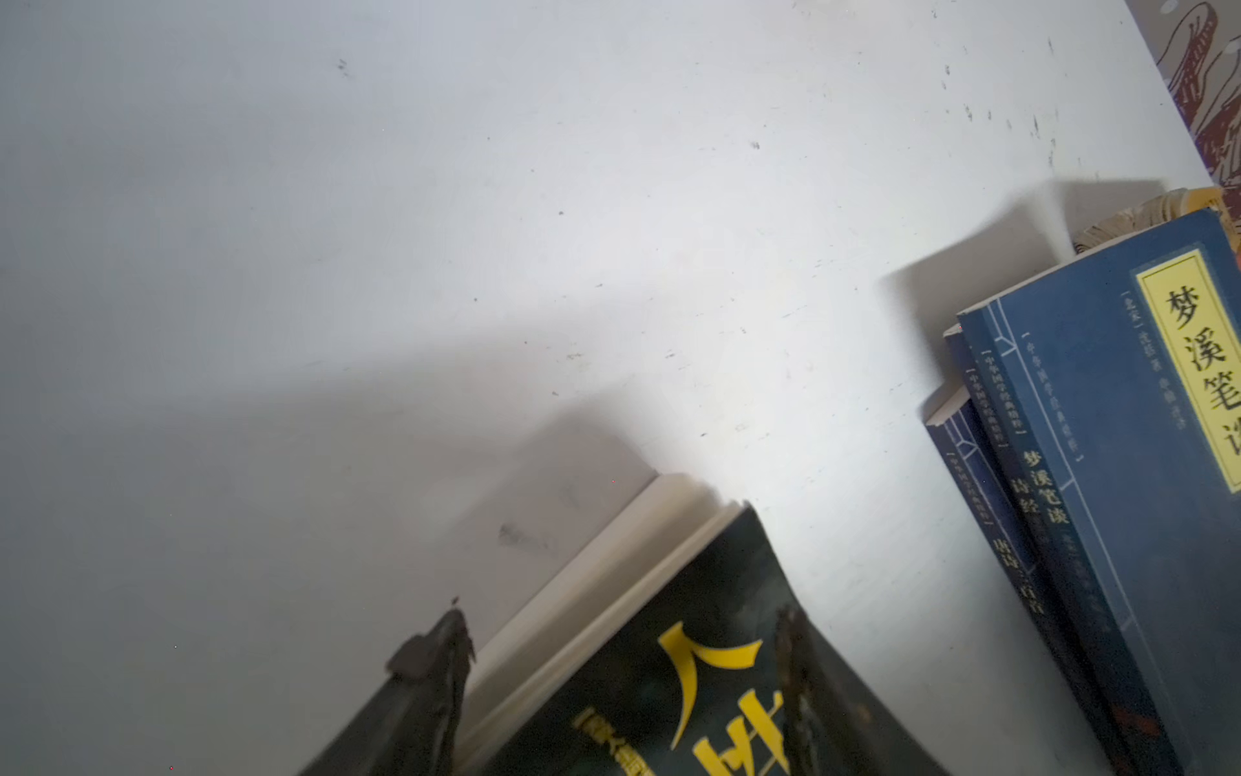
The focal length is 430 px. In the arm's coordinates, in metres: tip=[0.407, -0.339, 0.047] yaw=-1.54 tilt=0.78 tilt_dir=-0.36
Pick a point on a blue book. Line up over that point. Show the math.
Blue book: pixel (1105, 348)
Spot straight below the gripper: (579, 597)
Offset right in the image ≈ 0.205 m
Offset up in the image ≈ 0.079 m
Image right, in the arm's axes = (cos(yaw), sin(yaw)) = (cos(-1.54), sin(-1.54)) = (0.031, -1.000)
Image up, in the arm's axes = (-sin(yaw), cos(yaw)) = (1.000, 0.031)
Move = offset right * image right + offset up * image up = 0.205 * (0.031, -1.000) + 0.079 * (1.000, 0.031) = (0.085, -0.203) m
Target = tip + move = (0.407, -0.339) + (0.085, -0.203) = (0.492, -0.542) m
Length of the move = sqrt(0.085^2 + (-0.203)^2) = 0.220 m
Lined up before the move (within 0.02 m)? 0.220 >= 0.02, so no
